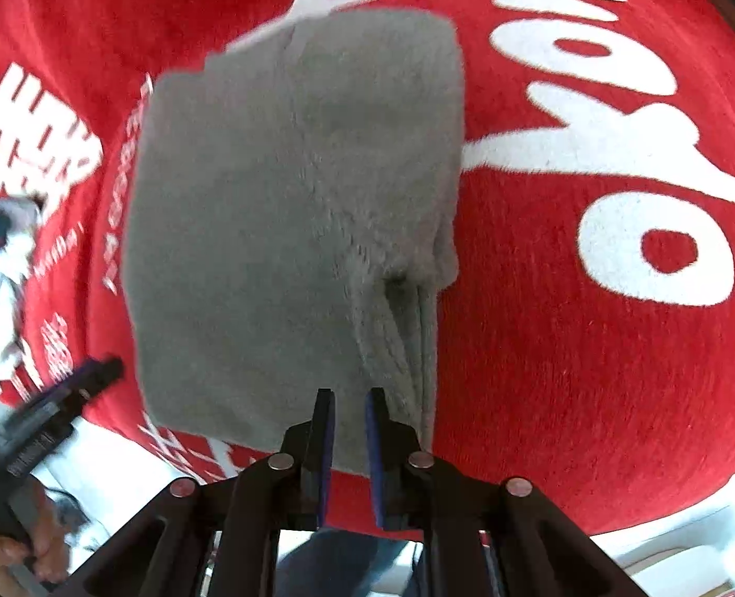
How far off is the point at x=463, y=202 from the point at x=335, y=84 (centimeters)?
8.5 cm
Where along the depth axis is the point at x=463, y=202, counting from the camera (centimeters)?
15.1 cm
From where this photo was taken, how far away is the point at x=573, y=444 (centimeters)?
13.3 cm
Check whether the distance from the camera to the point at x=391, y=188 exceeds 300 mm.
No
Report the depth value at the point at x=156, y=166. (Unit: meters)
0.168 m
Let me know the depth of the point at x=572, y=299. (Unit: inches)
5.3 in
